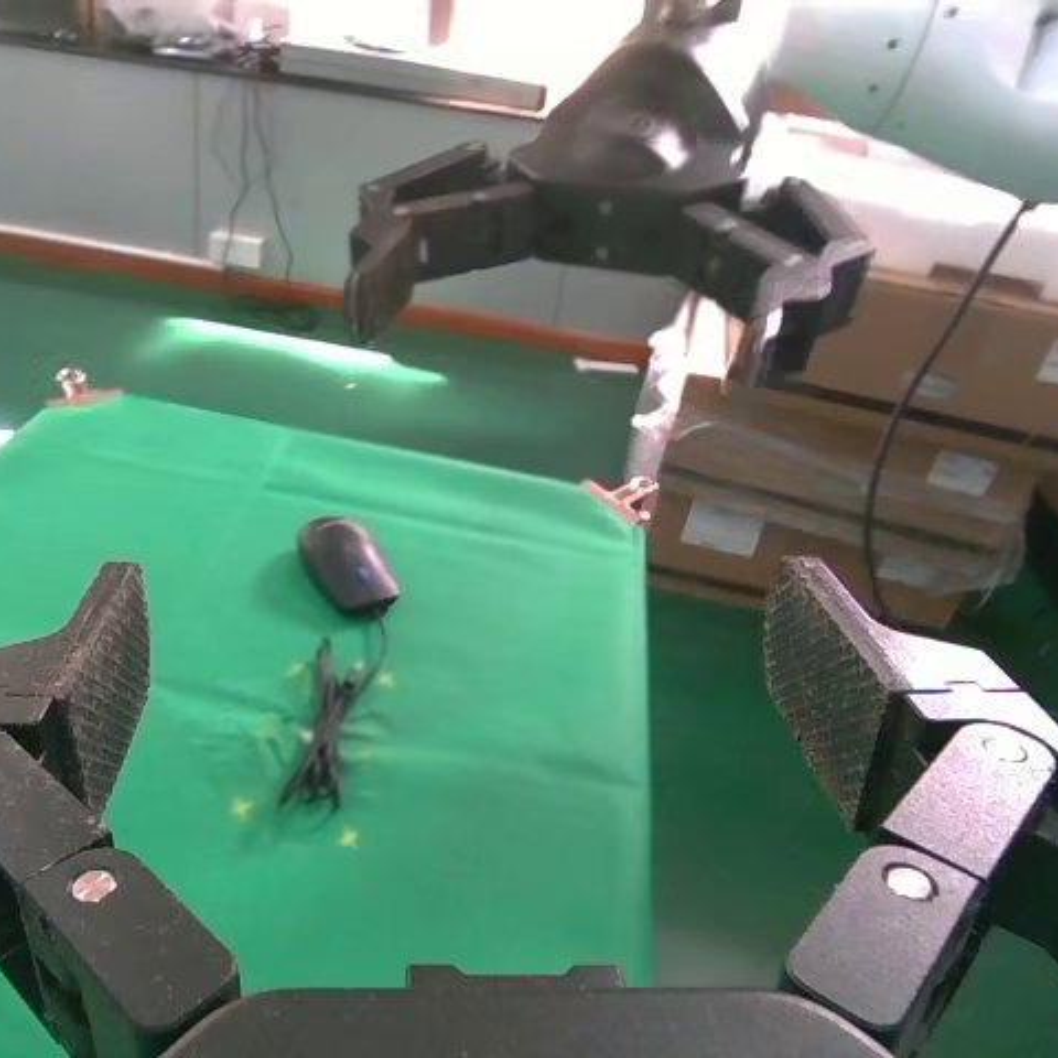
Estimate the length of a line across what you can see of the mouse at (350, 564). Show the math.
Real span ≈ 5.4 cm
Edge pixels: (316, 582), (379, 550)
Apparent span = √((379 − 316)² + (582 − 550)²) = 71 px
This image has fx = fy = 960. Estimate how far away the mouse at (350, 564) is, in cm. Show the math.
Depth = focal length × real span ÷ apparent span = 960 × 5.4 ÷ 71 = 73.0 cm
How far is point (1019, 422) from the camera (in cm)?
168.8
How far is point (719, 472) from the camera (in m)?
1.867
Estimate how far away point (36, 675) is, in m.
0.122
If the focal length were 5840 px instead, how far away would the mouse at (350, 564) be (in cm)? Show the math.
Depth = focal length × real span ÷ apparent span = 5840 × 5.4 ÷ 71 = 444.2 cm
